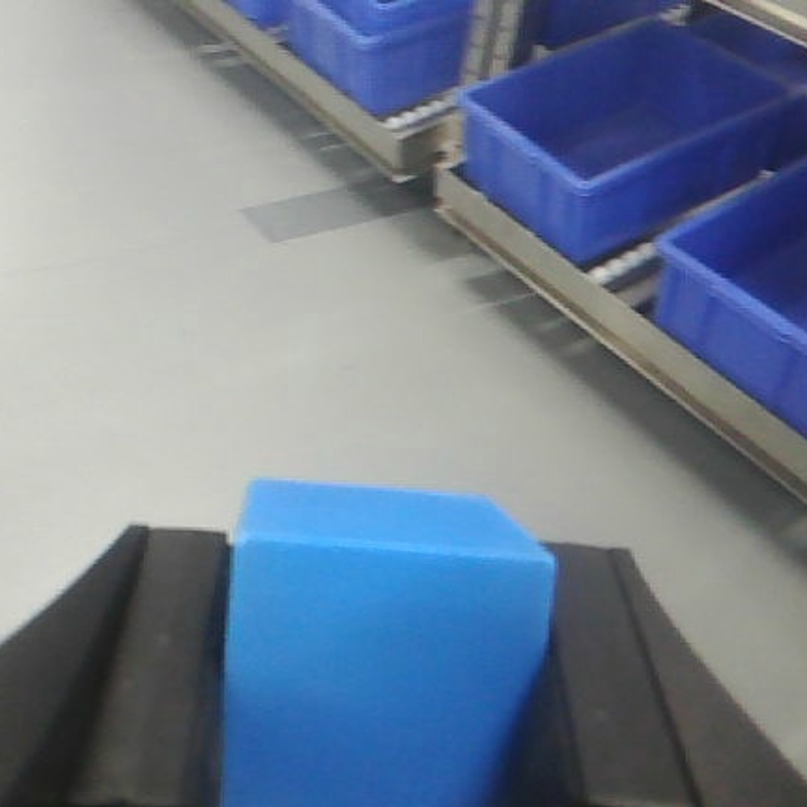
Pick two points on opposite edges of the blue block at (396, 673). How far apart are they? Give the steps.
True size ≈ 3.5 cm
Endpoints: (227, 661), (534, 683)
Apparent size = √((534 − 227)² + (683 − 661)²) = 308 px
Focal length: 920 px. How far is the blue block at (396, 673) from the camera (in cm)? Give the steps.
Depth = focal length × true size ÷ apparent size = 920 × 3.5 ÷ 308 = 10.5 cm
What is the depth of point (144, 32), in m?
2.407
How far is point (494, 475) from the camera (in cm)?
144.5
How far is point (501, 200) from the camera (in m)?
1.599
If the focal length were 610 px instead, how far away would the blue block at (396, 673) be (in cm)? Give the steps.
Depth = focal length × true size ÷ apparent size = 610 × 3.5 ÷ 308 = 6.9 cm
